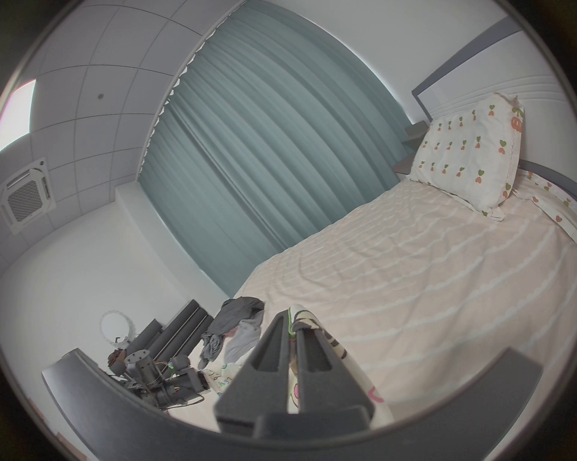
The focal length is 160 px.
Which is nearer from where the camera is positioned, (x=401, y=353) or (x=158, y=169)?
(x=401, y=353)

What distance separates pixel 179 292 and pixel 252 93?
2.988 m

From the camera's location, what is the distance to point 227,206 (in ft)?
5.837

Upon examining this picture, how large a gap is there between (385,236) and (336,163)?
2.985ft

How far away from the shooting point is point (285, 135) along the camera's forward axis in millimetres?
1268

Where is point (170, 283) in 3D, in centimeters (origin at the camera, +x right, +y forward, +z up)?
(-201.2, 219.3, -91.2)

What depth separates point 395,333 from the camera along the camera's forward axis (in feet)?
0.861

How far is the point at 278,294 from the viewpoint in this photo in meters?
0.805

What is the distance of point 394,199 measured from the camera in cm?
76.0

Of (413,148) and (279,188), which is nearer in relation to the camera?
(413,148)

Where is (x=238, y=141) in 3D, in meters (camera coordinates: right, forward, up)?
(-0.499, 1.398, 0.903)

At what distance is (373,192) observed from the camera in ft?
4.156

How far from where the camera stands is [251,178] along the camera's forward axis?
1538 millimetres

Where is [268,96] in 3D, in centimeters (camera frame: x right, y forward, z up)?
(-17.8, 113.3, 121.8)

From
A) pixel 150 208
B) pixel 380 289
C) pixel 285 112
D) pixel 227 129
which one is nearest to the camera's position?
pixel 380 289

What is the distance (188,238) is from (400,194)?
271.9cm

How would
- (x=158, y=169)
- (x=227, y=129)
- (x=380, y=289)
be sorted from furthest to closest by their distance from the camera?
(x=158, y=169), (x=227, y=129), (x=380, y=289)

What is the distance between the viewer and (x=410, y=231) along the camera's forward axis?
1.592ft

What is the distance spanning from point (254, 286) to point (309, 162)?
1.155m

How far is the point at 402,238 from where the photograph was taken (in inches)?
19.36

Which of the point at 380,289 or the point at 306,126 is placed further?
the point at 306,126

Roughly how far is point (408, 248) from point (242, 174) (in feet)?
5.094

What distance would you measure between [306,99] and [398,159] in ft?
3.078
